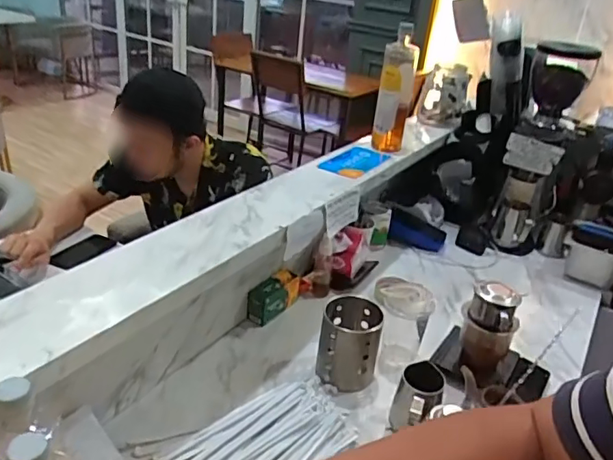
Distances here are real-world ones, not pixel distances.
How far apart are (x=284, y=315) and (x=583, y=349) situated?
23.05 inches

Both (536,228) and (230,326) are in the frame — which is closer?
(230,326)

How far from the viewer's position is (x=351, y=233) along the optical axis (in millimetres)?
1146

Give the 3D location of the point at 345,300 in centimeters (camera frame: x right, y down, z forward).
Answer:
(6.5, 11.9, 89.3)

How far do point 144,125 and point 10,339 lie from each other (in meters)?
0.693

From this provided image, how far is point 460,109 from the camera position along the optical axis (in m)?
1.361

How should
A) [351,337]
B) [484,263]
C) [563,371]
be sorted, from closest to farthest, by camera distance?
[351,337]
[563,371]
[484,263]

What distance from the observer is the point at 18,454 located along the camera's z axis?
408 mm

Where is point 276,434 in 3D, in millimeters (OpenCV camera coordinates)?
(-43, 285, 740)

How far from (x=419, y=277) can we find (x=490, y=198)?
1.212 ft

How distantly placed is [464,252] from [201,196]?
0.682 metres

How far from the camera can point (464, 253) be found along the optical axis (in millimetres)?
1303

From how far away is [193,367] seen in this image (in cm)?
86.5

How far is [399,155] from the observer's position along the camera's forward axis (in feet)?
3.772

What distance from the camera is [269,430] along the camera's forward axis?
743 millimetres

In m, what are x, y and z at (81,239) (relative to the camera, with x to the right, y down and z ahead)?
(-0.619, 0.025, 1.459)

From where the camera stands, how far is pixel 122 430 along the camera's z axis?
31.38 inches

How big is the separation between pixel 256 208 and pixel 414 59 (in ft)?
1.608

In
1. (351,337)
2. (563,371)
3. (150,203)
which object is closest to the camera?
(351,337)

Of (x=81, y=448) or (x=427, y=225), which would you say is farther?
(x=427, y=225)

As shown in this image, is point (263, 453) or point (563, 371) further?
point (563, 371)

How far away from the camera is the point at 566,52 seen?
4.515 ft

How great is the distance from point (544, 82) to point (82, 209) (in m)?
1.262
